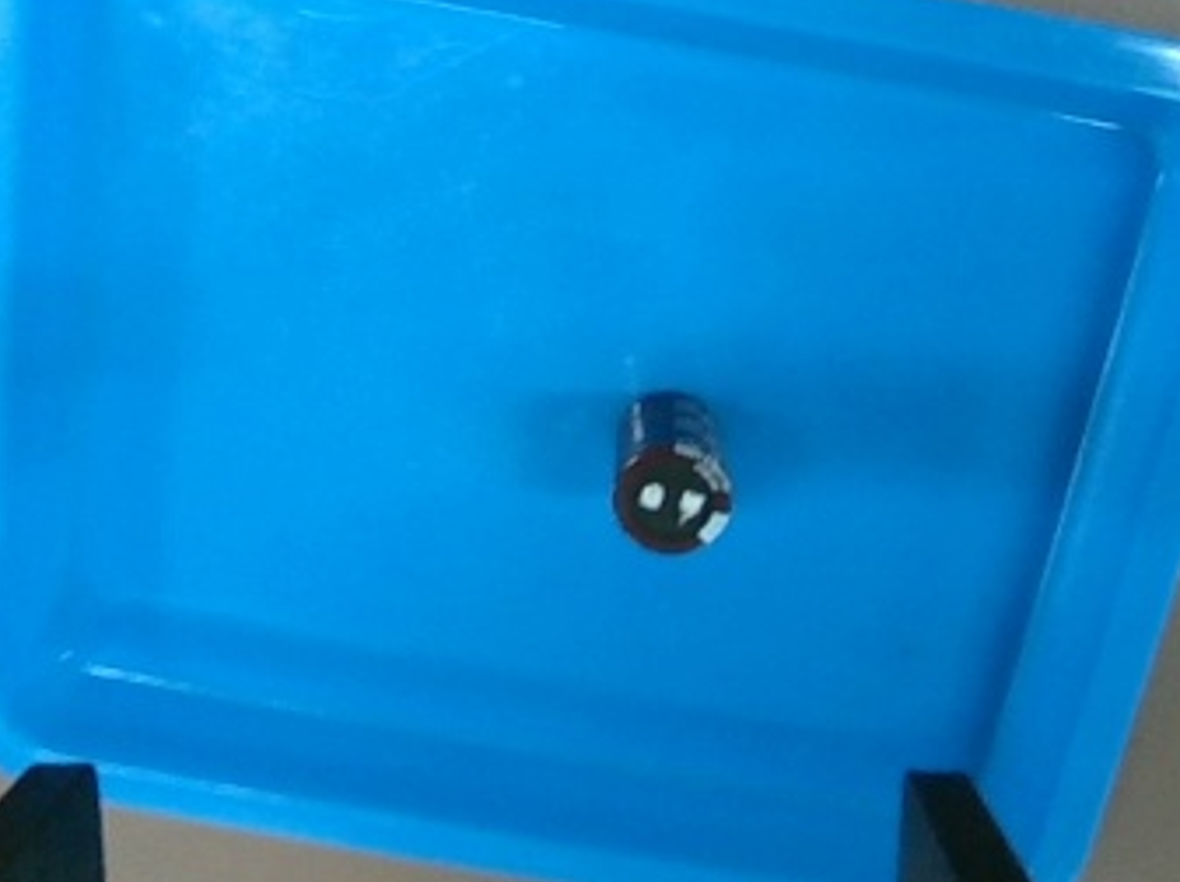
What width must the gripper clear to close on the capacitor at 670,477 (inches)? Roughly 1.1in.
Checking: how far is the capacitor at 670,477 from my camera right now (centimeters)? The depth is 33.9cm.
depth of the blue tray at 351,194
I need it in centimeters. I'd estimate 37.2cm.
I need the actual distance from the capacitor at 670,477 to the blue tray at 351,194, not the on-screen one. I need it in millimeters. That's roughly 118mm.
